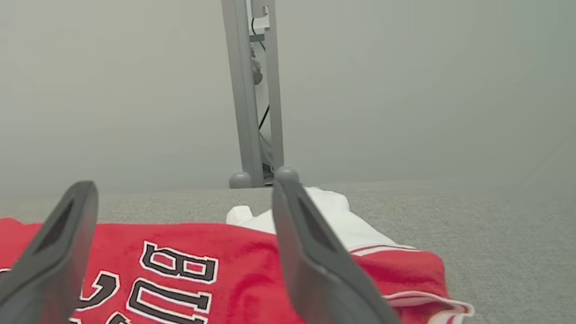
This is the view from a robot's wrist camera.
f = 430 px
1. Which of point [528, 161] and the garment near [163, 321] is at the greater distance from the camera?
point [528, 161]
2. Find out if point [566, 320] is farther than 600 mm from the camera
no
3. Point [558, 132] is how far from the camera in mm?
728
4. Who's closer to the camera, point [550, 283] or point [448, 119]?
point [550, 283]
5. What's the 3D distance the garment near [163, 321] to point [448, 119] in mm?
574
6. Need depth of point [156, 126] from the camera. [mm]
686
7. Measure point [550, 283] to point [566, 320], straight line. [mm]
32
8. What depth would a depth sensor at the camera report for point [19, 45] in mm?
606
